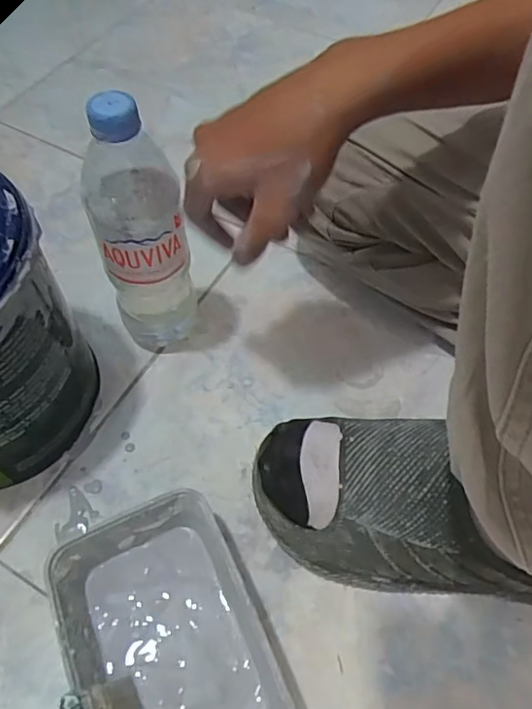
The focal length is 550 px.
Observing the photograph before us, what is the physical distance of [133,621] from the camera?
0.392 meters

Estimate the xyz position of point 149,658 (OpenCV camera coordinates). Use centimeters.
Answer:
(-8.1, 21.2, 38.0)

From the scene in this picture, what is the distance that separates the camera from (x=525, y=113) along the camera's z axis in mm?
120

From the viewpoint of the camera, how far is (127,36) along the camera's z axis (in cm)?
76.9

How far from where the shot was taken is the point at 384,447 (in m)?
0.393

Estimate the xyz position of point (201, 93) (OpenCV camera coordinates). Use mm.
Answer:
(-86, -345, 723)

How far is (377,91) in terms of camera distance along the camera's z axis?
290 mm

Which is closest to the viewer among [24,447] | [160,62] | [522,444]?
[522,444]

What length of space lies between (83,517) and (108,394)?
0.108m

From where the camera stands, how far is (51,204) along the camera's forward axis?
2.024 ft

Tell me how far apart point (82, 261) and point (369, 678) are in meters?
0.456

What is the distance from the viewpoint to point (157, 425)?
0.477 m

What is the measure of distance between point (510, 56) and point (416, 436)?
0.243 metres

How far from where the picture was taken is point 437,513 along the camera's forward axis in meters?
0.366

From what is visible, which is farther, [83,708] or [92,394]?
[92,394]

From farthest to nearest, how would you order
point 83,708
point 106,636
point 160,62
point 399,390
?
point 160,62
point 399,390
point 106,636
point 83,708

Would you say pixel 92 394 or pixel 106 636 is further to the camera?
pixel 92 394

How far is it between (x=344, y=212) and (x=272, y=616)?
31.7cm

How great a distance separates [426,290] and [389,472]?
0.171 meters

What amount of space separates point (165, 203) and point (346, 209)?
0.144 m

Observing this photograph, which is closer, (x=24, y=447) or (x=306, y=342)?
(x=24, y=447)

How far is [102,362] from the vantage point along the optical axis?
0.505m

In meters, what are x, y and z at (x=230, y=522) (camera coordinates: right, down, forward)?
(-0.028, 0.133, 0.434)
